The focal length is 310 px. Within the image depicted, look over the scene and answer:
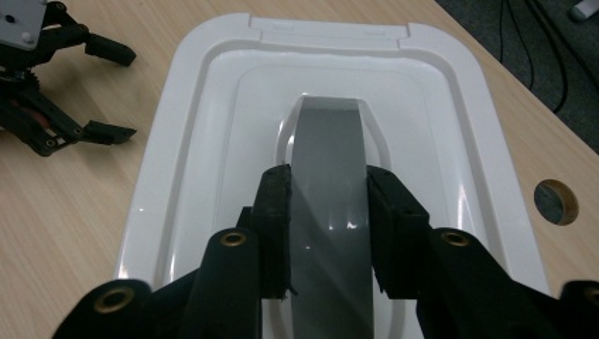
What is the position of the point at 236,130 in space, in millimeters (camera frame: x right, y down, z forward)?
(-30, -19, 149)

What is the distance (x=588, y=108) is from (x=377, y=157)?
4.667 ft

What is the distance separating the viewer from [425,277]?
0.07 metres

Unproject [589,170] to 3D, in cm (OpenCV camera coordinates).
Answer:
(32.2, 0.1, 33.8)

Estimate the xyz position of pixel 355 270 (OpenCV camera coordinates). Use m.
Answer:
(0.015, 0.027, 0.080)

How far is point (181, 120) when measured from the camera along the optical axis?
0.459 feet

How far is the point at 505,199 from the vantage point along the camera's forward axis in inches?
4.86

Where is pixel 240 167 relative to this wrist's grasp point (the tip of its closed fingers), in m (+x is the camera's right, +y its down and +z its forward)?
(-0.034, -0.007, 0.024)

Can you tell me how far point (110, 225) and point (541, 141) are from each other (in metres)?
0.46

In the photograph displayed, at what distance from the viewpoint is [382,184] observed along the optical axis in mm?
87

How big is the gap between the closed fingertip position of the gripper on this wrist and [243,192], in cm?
3.6

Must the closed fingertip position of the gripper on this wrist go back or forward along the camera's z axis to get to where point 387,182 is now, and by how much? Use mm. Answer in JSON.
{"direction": "back", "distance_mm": 24}

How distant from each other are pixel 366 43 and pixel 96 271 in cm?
28.4

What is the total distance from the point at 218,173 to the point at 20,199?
26.1cm

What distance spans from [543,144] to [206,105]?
370 mm

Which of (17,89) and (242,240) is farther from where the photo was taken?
(17,89)

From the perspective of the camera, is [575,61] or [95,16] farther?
[575,61]

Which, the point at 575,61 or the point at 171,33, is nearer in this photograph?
the point at 171,33

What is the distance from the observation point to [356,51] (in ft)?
0.56

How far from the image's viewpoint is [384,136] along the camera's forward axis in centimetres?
15.3

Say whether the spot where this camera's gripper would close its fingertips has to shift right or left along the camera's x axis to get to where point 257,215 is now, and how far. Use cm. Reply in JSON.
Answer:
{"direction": "left", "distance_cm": 1.8}

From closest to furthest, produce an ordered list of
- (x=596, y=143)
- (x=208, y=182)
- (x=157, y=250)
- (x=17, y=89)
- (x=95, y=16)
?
(x=157, y=250), (x=208, y=182), (x=17, y=89), (x=95, y=16), (x=596, y=143)

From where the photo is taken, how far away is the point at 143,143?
0.991 feet

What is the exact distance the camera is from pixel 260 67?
16.9 centimetres

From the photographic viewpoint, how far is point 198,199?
124 mm

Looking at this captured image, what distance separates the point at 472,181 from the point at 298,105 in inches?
3.51

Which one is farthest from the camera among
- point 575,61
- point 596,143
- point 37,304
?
point 575,61
